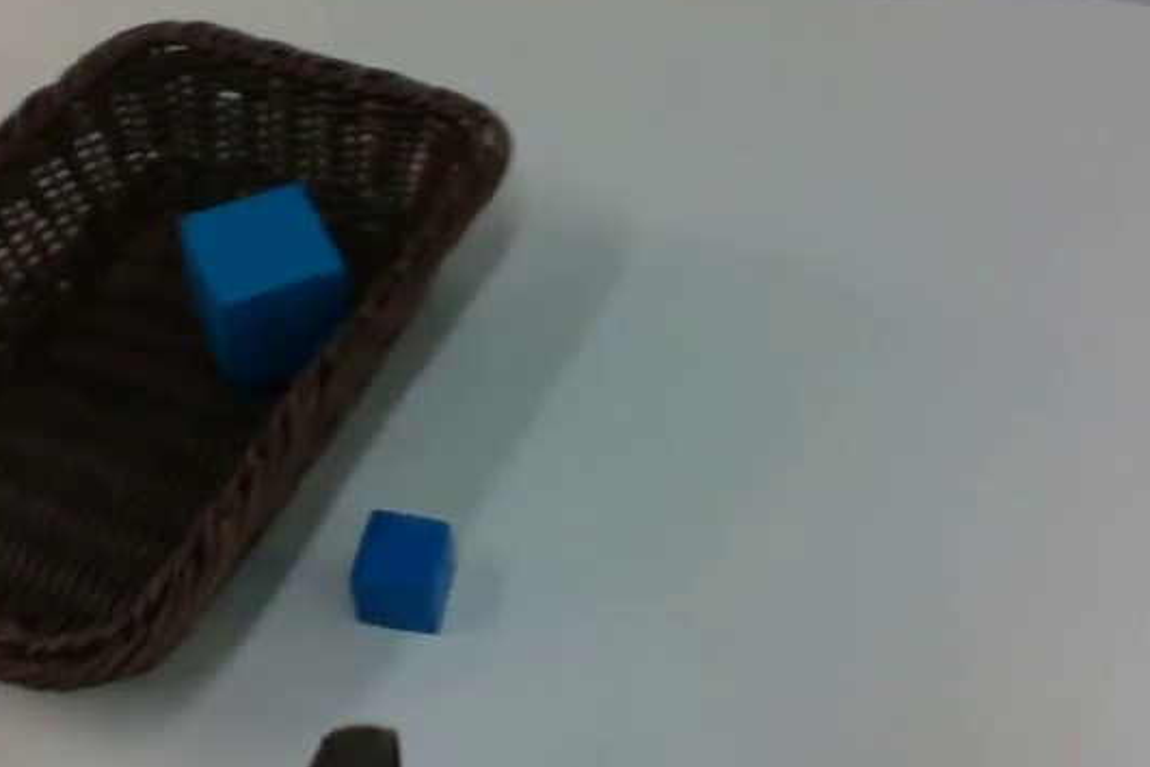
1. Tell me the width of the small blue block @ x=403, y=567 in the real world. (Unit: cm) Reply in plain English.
The breadth of the small blue block @ x=403, y=567 is about 3.4 cm.
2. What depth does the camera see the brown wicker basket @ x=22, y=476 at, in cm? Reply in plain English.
The distance from the camera to the brown wicker basket @ x=22, y=476 is 49.8 cm.
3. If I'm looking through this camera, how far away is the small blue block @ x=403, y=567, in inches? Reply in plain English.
The estimated depth of the small blue block @ x=403, y=567 from the camera is 17.3 in.
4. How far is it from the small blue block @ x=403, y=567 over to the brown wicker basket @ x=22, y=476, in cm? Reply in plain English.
The Euclidean distance from the small blue block @ x=403, y=567 to the brown wicker basket @ x=22, y=476 measures 15.9 cm.
